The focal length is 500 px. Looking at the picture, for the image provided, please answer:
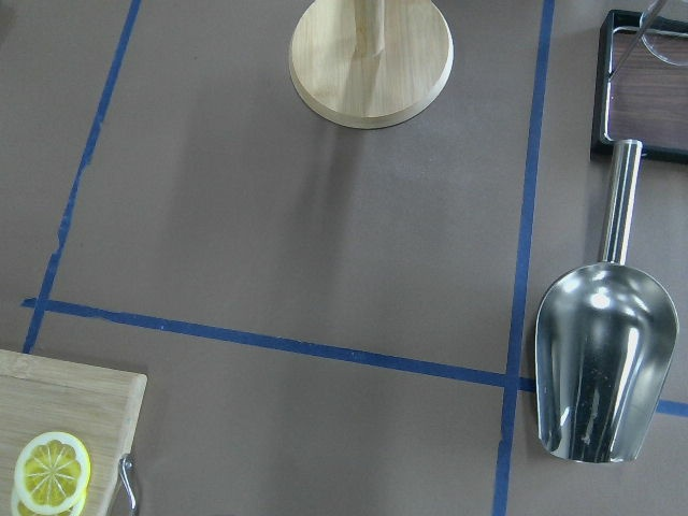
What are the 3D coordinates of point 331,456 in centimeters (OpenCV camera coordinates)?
(-1.1, 15.6, 38.7)

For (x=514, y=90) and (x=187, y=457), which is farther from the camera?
(x=514, y=90)

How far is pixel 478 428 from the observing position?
0.384m

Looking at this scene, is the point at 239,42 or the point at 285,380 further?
the point at 239,42

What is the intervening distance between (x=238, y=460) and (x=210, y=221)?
0.658 feet

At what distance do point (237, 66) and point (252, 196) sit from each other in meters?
0.135

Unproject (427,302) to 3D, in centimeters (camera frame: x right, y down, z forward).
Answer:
(6.8, 3.8, 41.0)

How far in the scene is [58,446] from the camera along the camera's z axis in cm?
38.2

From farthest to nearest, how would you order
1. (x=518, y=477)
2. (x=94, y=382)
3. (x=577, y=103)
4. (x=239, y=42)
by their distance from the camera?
1. (x=239, y=42)
2. (x=577, y=103)
3. (x=94, y=382)
4. (x=518, y=477)

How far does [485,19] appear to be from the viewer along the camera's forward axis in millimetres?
469

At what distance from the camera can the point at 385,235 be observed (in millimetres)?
426

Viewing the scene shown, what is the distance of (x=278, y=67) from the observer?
18.62 inches

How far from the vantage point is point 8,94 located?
487 millimetres

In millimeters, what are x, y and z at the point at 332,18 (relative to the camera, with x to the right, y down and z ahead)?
(-12, -224, 468)

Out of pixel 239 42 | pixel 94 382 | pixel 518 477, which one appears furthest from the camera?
pixel 239 42

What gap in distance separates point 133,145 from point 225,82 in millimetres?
104

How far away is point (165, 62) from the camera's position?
1.584 feet

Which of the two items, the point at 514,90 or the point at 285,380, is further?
the point at 514,90

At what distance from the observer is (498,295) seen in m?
0.407

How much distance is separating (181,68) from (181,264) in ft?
0.643

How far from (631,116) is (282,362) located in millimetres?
365

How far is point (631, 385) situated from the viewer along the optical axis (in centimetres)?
35.8

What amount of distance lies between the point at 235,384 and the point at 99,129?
27.4 centimetres
